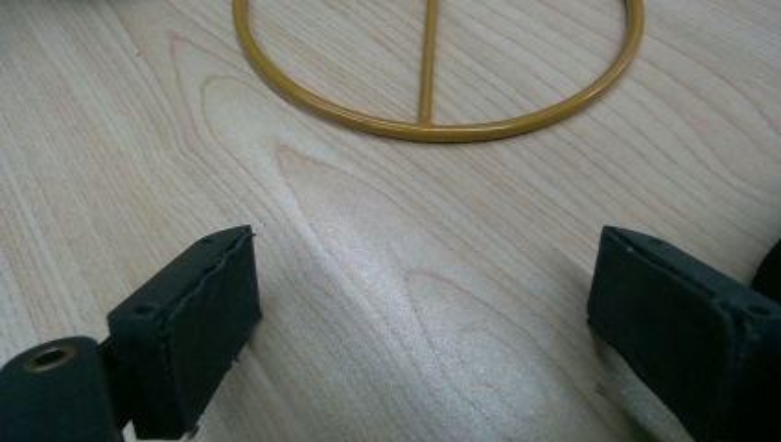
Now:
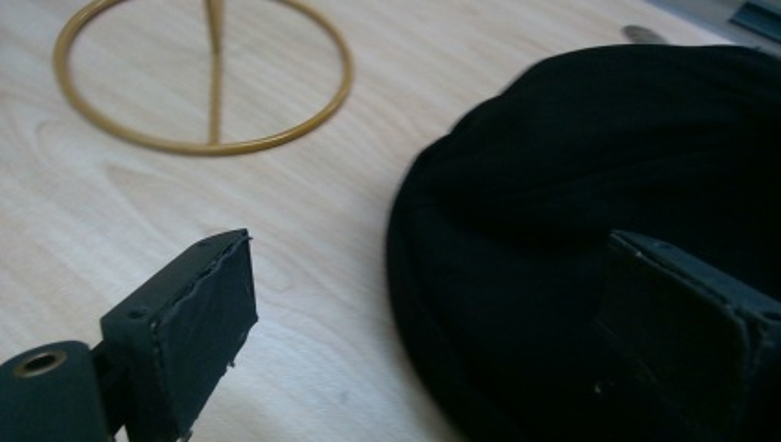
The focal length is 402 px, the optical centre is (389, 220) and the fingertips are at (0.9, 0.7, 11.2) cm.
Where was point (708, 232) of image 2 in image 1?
out of view
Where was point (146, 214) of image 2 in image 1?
[319, 229]
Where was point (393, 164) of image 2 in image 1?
[726, 187]
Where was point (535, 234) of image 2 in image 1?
out of view
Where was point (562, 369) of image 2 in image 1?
out of view
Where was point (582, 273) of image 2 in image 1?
out of view
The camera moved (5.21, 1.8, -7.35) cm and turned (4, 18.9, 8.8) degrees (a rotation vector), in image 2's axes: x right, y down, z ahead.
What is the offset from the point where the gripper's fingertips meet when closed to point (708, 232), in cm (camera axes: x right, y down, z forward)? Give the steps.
In image 1: out of view, so can't triangulate
Depth ≈ 10.6 cm
Right of the camera = (x - centre x) × depth / focal length = (708 - 389) × 10.6 / 402 = 8.4 cm
Down from the camera = (y - centre y) × depth / focal length = (232 - 220) × 10.6 / 402 = 0.3 cm
Offset = (right, down, depth) - fingertips = (8.4, 0.3, 10.6) - (0.9, 0.7, 11.2) = (7.5, -0.4, -0.6) cm
Between the fingers? no
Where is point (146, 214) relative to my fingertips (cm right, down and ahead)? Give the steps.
In image 1: (319, 229)
Lens distortion: small
With the camera's turn undone = (319, 229) rotated by (-4, -18.9, -8.8) degrees = (173, 283)
Disparity in y = 283 - 214 = 69 px
Pixels from centre = 283 - 220 = 63 px
Depth = (focal length × move down - pixels from centre × move ahead) / disparity = (402 × 1.8 - 63 × (-7.35)) / 69 = (723.6 - (-463.05)) / 69 = 1186.65 / 69 = 17.2 cm
Right of the camera = (x - centre x) × depth / focal length = (146 - 389) × 17.2 / 402 = -10.4 cm
Down from the camera = (y - centre y) × depth / focal length = (214 - 220) × 17.2 / 402 = -0.3 cm
Offset = (right, down, depth) - fingertips = (-10.4, -0.3, 17.2) - (0.9, 0.7, 11.2) = (-11.3, -1.0, 6.0) cm
Between the fingers? no
